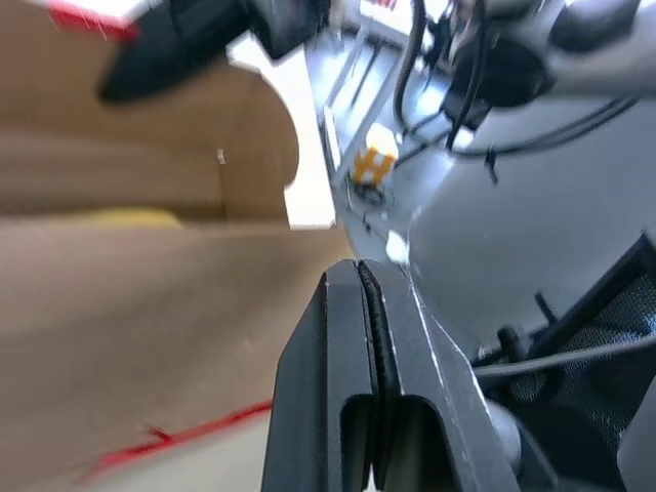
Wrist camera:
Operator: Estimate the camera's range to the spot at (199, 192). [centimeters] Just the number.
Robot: 28
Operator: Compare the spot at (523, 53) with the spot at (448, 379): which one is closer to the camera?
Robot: spot at (448, 379)
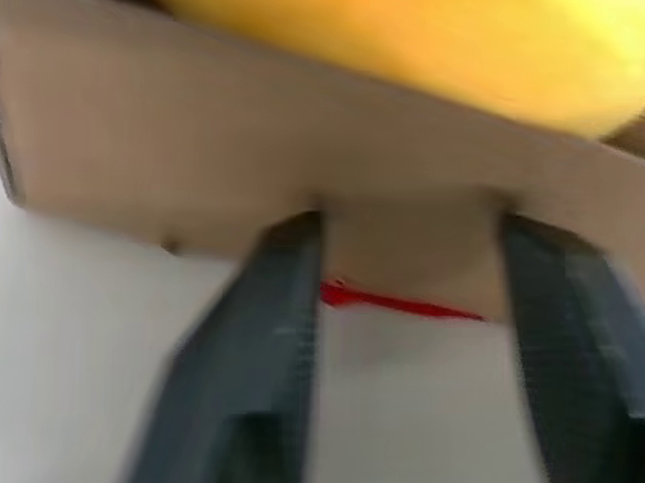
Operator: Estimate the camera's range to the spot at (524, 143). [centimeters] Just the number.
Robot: 8
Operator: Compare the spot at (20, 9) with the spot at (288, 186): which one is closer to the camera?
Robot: spot at (20, 9)
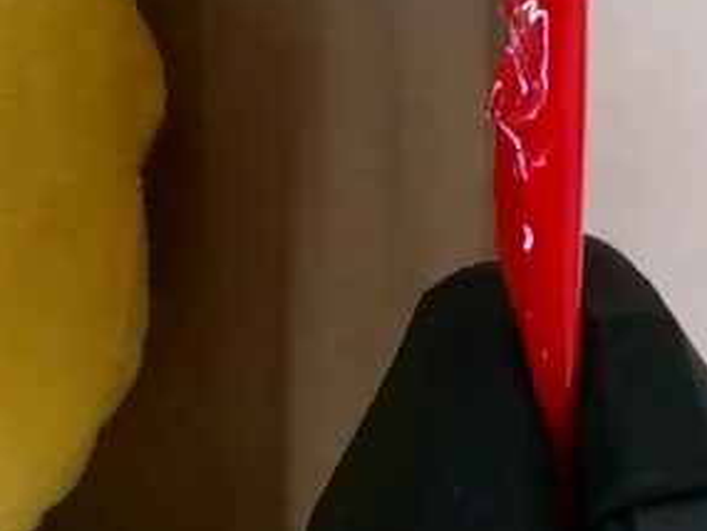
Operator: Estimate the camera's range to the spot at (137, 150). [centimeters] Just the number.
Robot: 15
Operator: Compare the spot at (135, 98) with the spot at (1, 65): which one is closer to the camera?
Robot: spot at (1, 65)
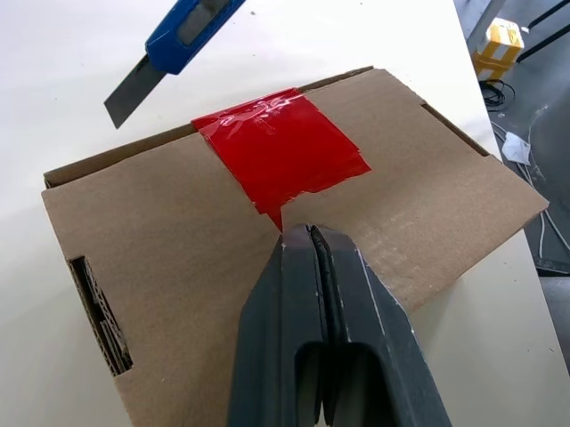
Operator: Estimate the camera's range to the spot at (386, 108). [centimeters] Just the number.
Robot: 16
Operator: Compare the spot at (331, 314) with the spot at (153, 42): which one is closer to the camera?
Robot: spot at (331, 314)
